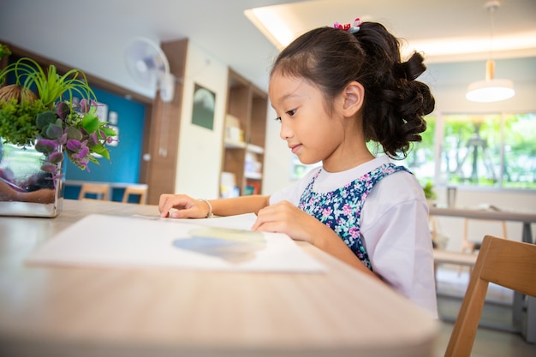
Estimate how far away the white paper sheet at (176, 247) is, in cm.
32.0
